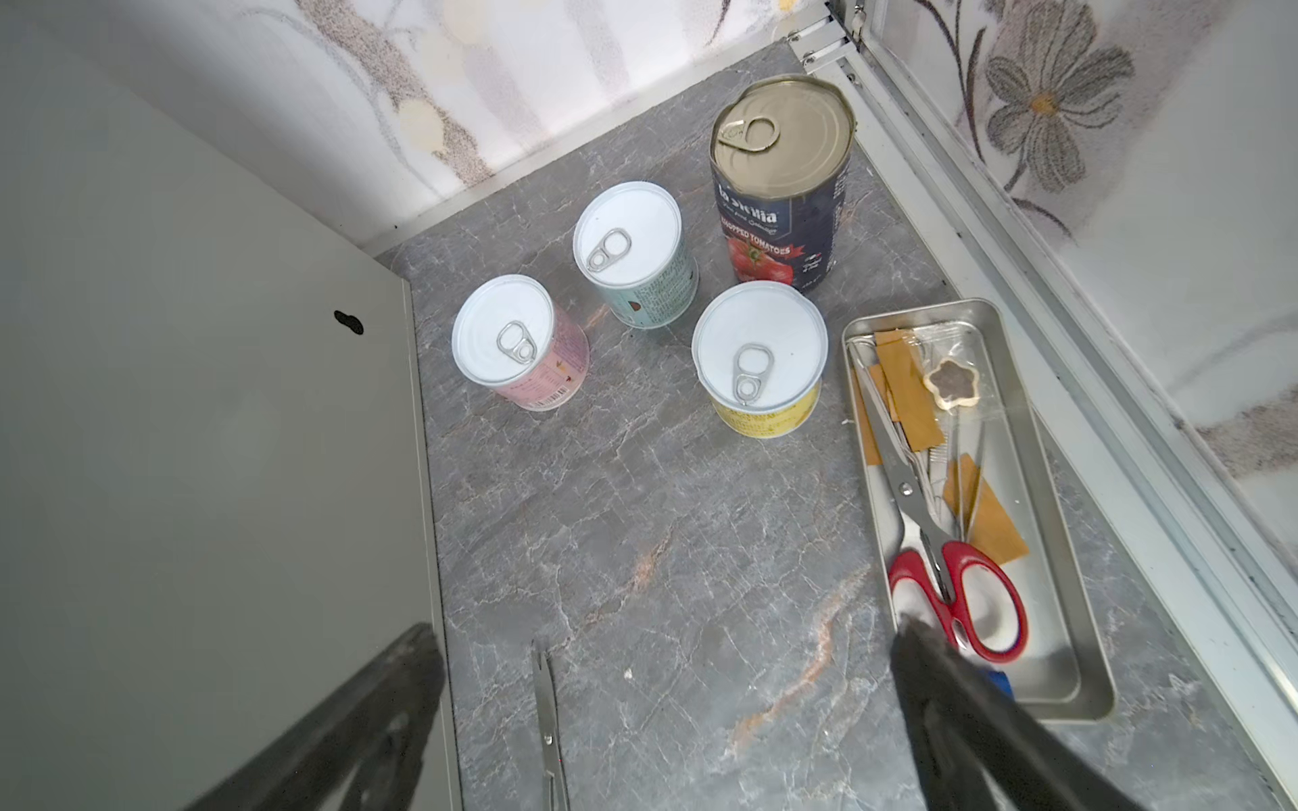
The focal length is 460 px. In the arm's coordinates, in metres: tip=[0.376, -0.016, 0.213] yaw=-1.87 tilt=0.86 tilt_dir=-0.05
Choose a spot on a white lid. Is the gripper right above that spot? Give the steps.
White lid: pixel (637, 209)
Spot straight below the gripper: (755, 596)
Gap right in the picture: about -0.054 m
Gap up in the picture: about 0.227 m
Picture right, in the arm's axes = (cos(yaw), sin(yaw)) = (cos(-1.87), sin(-1.87)) = (-0.295, -0.956)
Picture up, in the arm's axes = (-sin(yaw), cos(yaw)) = (0.956, -0.295)
Move = gap right * picture right + gap up * picture up = -0.054 * (-0.295, -0.956) + 0.227 * (0.956, -0.295) = (0.233, -0.015) m
New position = tip + move = (0.376, -0.016) + (0.233, -0.015) = (0.609, -0.031) m
Length of the move = sqrt(0.233^2 + (-0.015)^2) = 0.233 m
Lined up (within 0.02 m)? 0.233 >= 0.02, so no
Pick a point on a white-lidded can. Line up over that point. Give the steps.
White-lidded can: pixel (633, 257)
Spot straight below the gripper: (755, 596)
Gap right in the picture: about -0.058 m
Gap up in the picture: about 0.194 m
Picture right, in the arm's axes = (cos(yaw), sin(yaw)) = (cos(-1.87), sin(-1.87)) = (-0.295, -0.956)
Picture up, in the arm's axes = (-sin(yaw), cos(yaw)) = (0.956, -0.295)
Move = gap right * picture right + gap up * picture up = -0.058 * (-0.295, -0.956) + 0.194 * (0.956, -0.295) = (0.203, -0.002) m
New position = tip + move = (0.376, -0.016) + (0.203, -0.002) = (0.579, -0.018) m
Length of the move = sqrt(0.203^2 + (-0.002)^2) = 0.203 m
Lined up already (within 0.02 m)? 0.203 >= 0.02, so no
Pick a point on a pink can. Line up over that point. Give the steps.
Pink can: pixel (520, 347)
Spot straight below the gripper: (755, 596)
Gap right in the picture: about -0.134 m
Gap up in the picture: about 0.144 m
Picture right, in the arm's axes = (cos(yaw), sin(yaw)) = (cos(-1.87), sin(-1.87)) = (-0.295, -0.956)
Picture up, in the arm's axes = (-sin(yaw), cos(yaw)) = (0.956, -0.295)
Move = gap right * picture right + gap up * picture up = -0.134 * (-0.295, -0.956) + 0.144 * (0.956, -0.295) = (0.177, 0.086) m
New position = tip + move = (0.376, -0.016) + (0.177, 0.086) = (0.553, 0.070) m
Length of the move = sqrt(0.177^2 + 0.086^2) = 0.197 m
Lined up already (within 0.02 m)? 0.197 >= 0.02, so no
